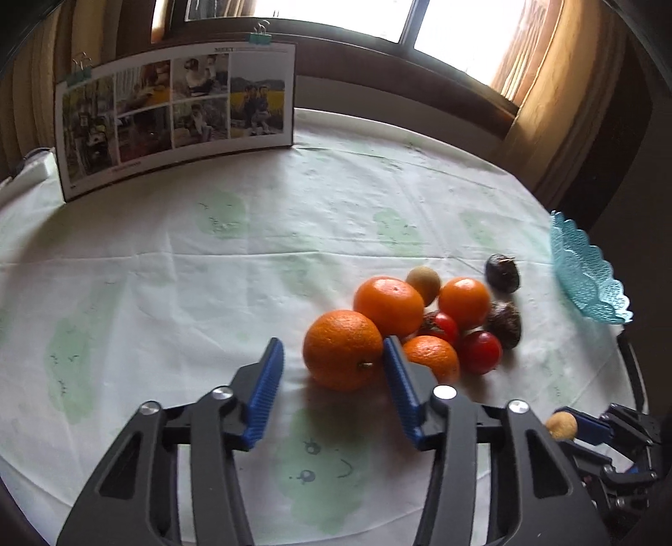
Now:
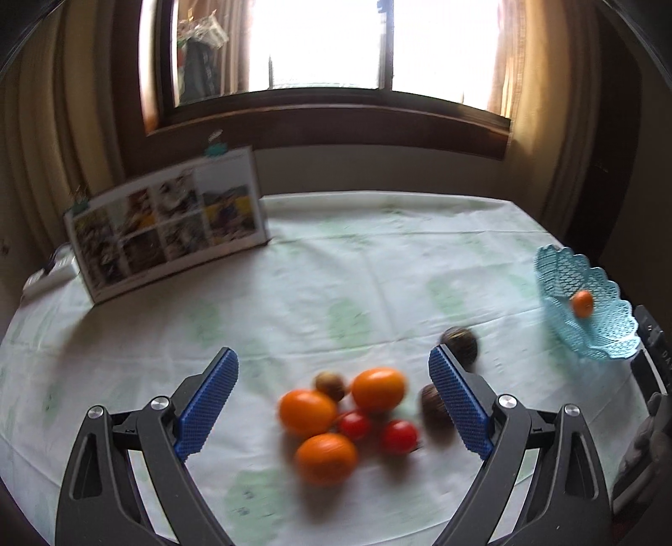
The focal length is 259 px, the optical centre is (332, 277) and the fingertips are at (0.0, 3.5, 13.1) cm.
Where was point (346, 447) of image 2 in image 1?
[449, 353]
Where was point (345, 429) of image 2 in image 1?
[441, 331]
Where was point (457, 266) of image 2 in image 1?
[481, 208]
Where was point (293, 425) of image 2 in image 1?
[382, 321]
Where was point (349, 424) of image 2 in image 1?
[445, 327]
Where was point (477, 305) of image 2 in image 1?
[504, 245]
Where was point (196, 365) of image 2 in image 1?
[211, 261]
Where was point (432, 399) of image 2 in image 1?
[501, 314]
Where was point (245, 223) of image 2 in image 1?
[271, 120]
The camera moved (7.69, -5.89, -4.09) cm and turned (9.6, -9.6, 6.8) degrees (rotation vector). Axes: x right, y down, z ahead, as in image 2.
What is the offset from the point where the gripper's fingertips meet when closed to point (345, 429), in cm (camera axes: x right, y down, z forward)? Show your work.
Same point in image 1: (441, 331)
Lens distortion: noticeable, but triangulation still works here
Corrected for the turn = (441, 331) rotated by (-9.6, 9.6, -6.8) degrees = (513, 368)
Shift in x = 513 - 345 = 168 px
Pixels from centre = 513 - 332 = 181 px
Depth = (focal length · move right - pixels from centre · move ahead) / shift = (259 · 7.69 - 181 · (-4.09)) / 168 = (1991.71 - (-740.29)) / 168 = 2732 / 168 = 16.3 cm
Right of the camera ≈ 0.9 cm
Down from the camera ≈ 11.0 cm
From the fingertips = (right, down, depth) - fingertips = (0.9, 11.0, 16.3) - (0.0, 3.5, 13.1) = (0.9, 7.5, 3.2) cm
Would closing now pinch that exact spot? no
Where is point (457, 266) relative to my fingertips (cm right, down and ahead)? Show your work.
Same point in image 1: (481, 208)
Lens distortion: too large to triangulate
Depth by eye ≈ 32.9 cm
Right of the camera ≈ 17.3 cm
Down from the camera ≈ -1.5 cm
From the fingertips = (right, down, depth) - fingertips = (17.3, -1.5, 32.9) - (0.0, 3.5, 13.1) = (17.3, -5.0, 19.8) cm
Would closing now pinch that exact spot? no
